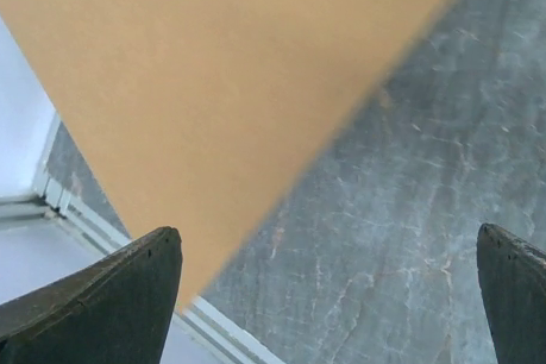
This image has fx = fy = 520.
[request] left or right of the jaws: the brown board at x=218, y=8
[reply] left
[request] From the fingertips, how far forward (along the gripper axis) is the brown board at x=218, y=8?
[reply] around 14.7 cm
